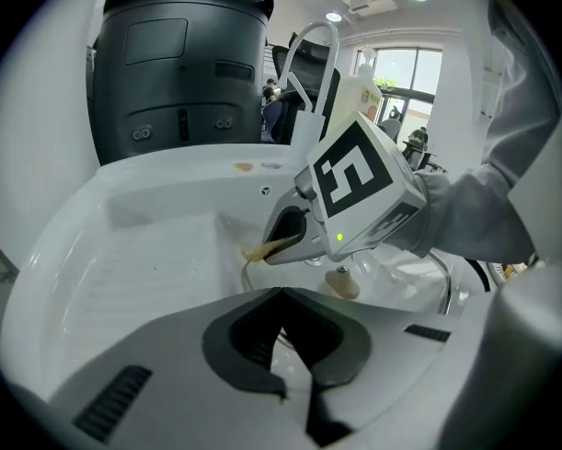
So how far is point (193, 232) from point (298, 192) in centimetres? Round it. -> 16 centimetres.
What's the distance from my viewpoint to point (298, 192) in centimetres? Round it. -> 17 centimetres.
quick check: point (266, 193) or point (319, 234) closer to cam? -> Point (319, 234).
